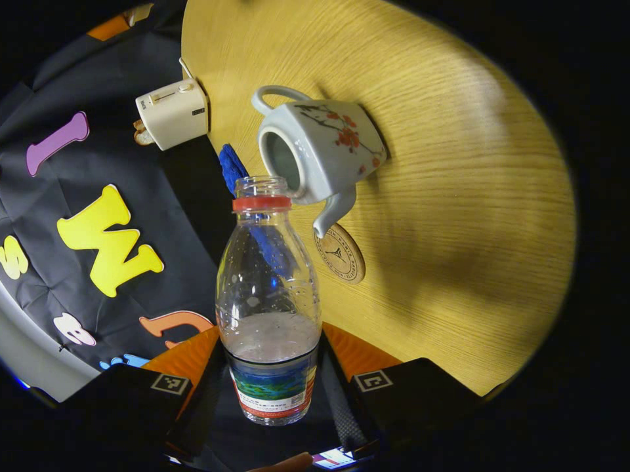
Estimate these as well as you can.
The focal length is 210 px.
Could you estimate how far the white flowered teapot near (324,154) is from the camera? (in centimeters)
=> Approximately 7.2 cm.
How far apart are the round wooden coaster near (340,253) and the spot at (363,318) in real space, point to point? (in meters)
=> They're about 0.115 m apart.
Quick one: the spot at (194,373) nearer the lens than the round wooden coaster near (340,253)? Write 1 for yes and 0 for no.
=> 1
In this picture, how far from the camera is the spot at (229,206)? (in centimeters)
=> Its depth is about 55.5 cm.
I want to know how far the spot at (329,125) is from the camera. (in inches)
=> 2.9 in, roughly.
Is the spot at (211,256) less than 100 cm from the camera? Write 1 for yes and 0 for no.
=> 1
